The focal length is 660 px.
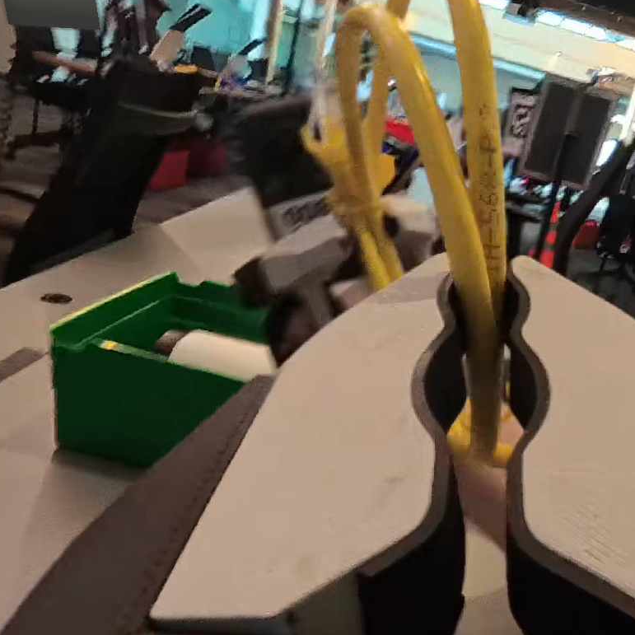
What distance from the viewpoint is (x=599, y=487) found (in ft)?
0.235

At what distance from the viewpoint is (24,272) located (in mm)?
1231

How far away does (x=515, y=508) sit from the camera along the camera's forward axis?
7.2cm

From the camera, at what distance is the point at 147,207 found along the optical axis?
4424mm
